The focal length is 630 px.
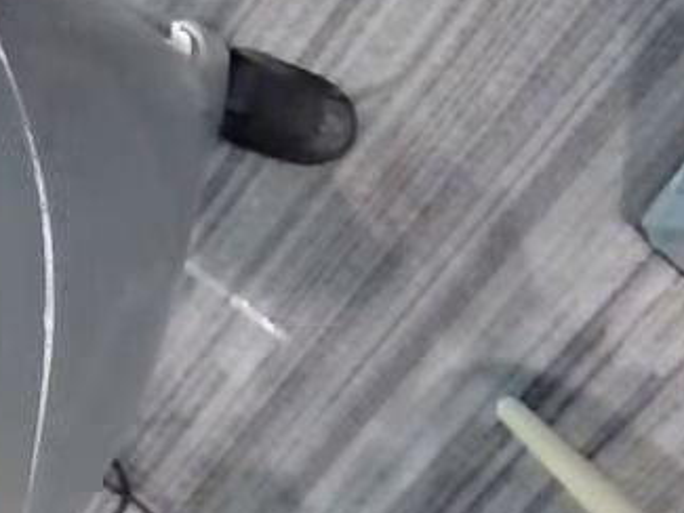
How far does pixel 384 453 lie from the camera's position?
62.1 centimetres

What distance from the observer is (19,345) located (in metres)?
0.13

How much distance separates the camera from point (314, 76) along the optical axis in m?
0.55

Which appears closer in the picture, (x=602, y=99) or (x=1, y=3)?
(x=1, y=3)

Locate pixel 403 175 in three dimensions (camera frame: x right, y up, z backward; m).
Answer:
(0.054, 0.072, -0.599)

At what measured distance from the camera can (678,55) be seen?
612mm

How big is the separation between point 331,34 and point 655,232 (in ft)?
1.07

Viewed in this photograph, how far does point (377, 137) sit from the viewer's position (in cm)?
59.1

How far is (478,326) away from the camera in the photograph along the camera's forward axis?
2.046ft

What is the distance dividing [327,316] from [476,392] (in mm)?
170

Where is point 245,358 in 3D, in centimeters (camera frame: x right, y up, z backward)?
(-9.4, -9.8, -60.1)

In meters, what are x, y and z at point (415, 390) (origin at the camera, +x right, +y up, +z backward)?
(0.073, -0.133, -0.628)

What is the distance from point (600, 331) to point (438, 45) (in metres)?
0.30

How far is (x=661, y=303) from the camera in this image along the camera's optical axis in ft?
2.04

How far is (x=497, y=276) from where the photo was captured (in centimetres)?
61.5

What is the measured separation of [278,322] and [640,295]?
0.34 metres

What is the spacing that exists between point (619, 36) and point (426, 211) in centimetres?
21.9

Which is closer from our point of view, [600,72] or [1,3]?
[1,3]

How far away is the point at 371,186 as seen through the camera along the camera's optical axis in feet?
1.97

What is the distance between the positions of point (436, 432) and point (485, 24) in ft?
1.24

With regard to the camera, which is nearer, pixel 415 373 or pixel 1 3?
pixel 1 3
